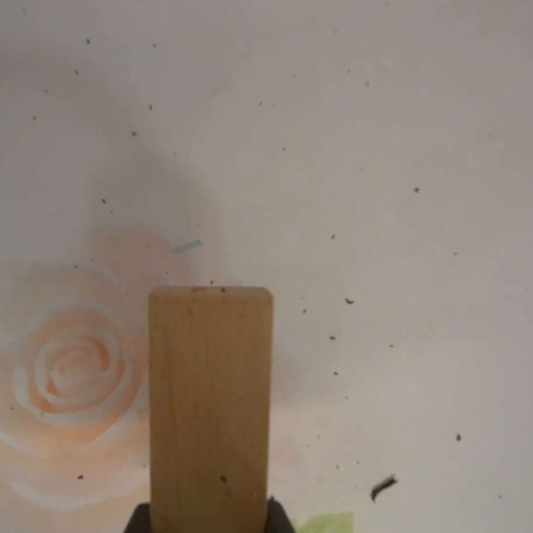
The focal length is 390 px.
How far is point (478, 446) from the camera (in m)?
0.130
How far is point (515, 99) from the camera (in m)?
0.118
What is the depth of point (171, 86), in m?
0.113
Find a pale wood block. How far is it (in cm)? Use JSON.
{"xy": [210, 324], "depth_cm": 8.2}
